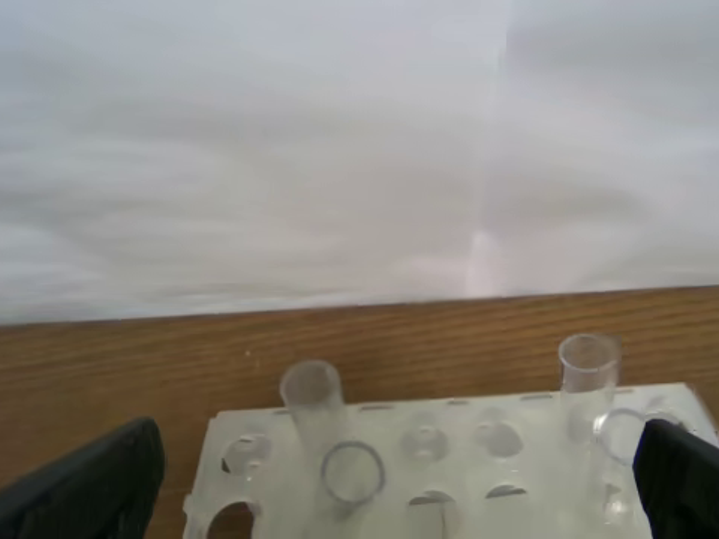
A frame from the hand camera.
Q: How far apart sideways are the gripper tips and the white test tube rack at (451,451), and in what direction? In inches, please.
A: right by 0.6 in
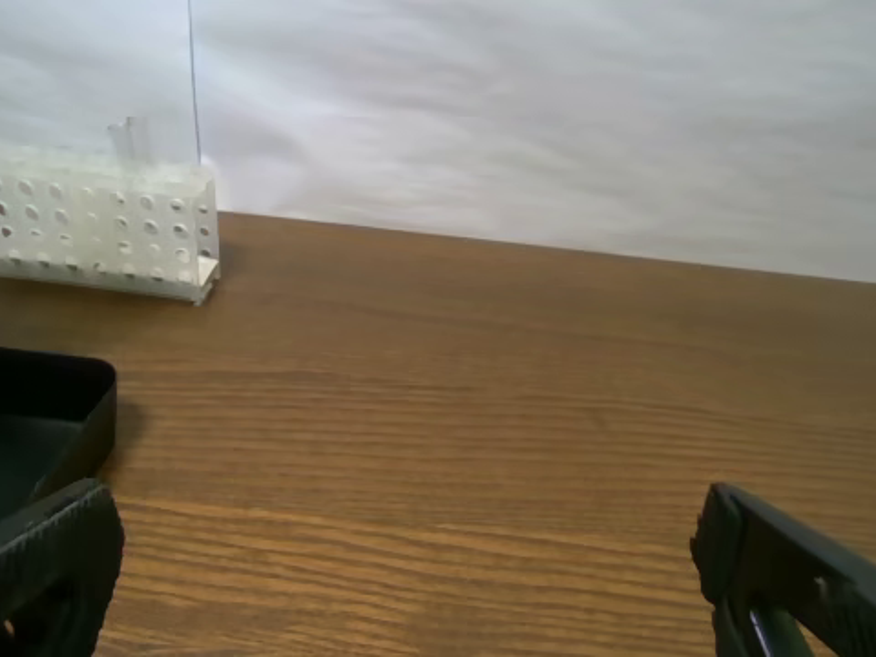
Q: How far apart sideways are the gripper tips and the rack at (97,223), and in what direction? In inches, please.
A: left by 9.2 in
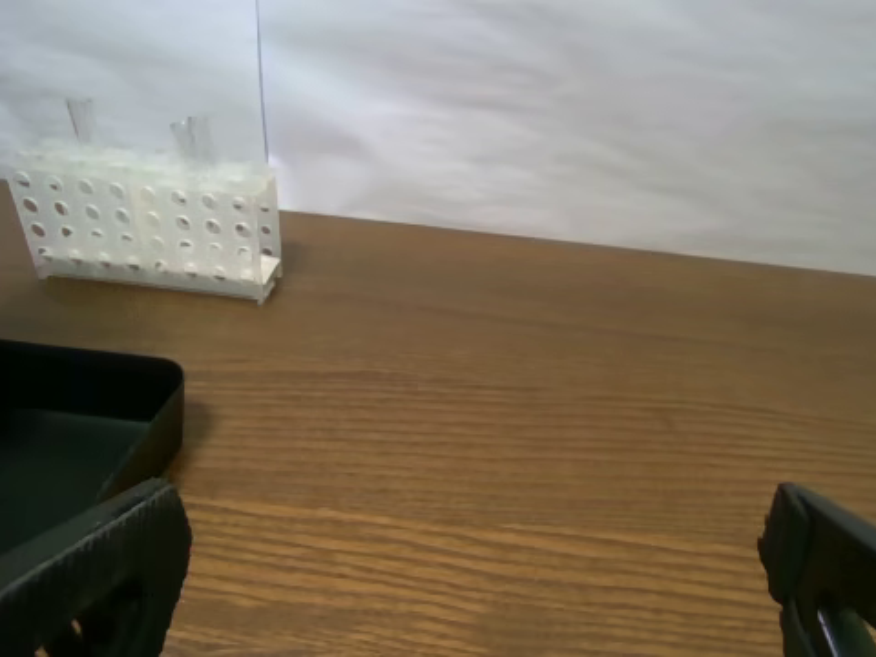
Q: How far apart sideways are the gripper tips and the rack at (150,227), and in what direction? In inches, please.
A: left by 9.6 in
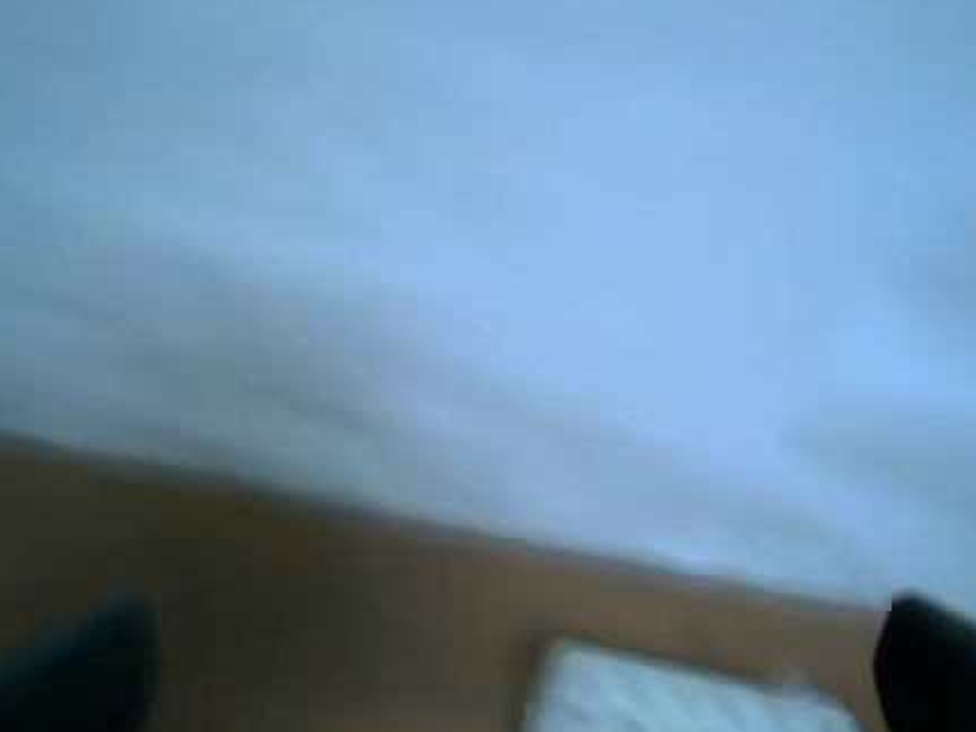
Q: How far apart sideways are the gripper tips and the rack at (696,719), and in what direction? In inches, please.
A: right by 3.6 in
